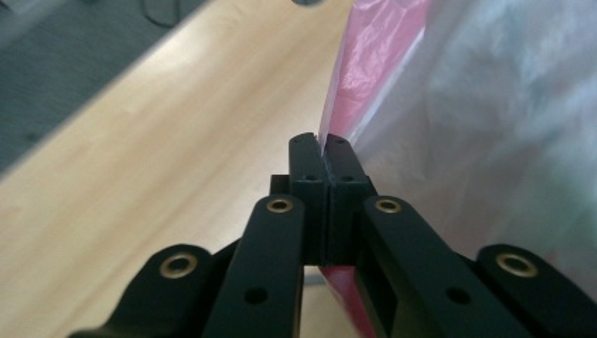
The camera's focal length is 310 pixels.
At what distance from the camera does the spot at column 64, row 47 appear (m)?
1.162 meters
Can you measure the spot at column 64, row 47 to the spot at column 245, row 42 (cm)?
120.1 centimeters
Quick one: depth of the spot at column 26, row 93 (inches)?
43.4 inches
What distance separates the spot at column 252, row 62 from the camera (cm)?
35.2 centimeters
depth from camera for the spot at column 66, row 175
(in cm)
31.8 centimeters
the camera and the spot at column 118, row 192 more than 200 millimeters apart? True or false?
True
